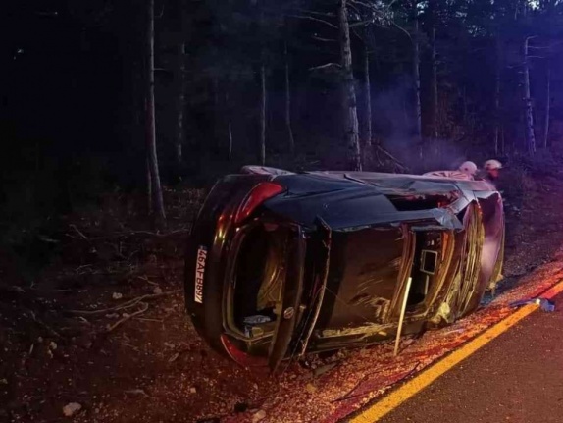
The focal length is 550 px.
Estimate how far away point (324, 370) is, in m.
4.523
